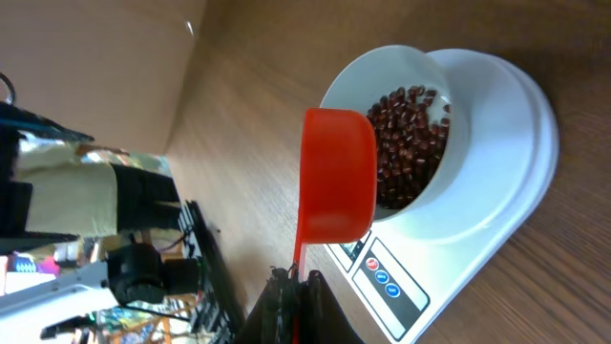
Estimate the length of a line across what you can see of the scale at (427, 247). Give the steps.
Actual size ≈ 22.1 cm
Edges: (379, 325), (515, 67)
Apparent size = √((515 - 379)² + (325 - 67)²) = 292 px
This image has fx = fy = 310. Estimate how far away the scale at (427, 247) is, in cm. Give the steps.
Distance = focal length · actual size / apparent size = 310 · 22.1 / 292 = 23.5 cm
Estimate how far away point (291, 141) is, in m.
0.434
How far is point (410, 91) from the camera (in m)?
0.237
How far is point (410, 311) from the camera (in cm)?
24.1
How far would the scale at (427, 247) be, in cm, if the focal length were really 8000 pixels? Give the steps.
Distance = focal length · actual size / apparent size = 8000 · 22.1 / 292 = 605.5 cm
